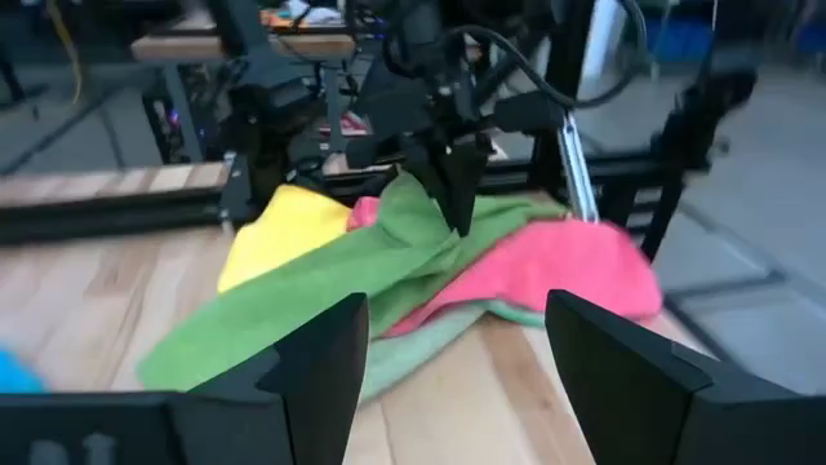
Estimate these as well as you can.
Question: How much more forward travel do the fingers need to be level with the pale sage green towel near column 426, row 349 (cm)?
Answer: Approx. 18.8 centimetres.

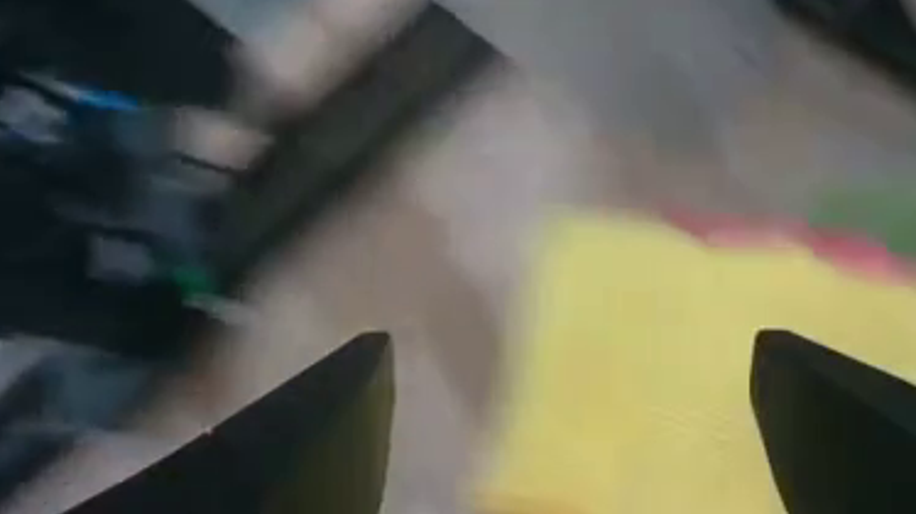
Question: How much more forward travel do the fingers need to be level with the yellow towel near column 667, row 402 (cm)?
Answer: Approx. 6.5 centimetres.

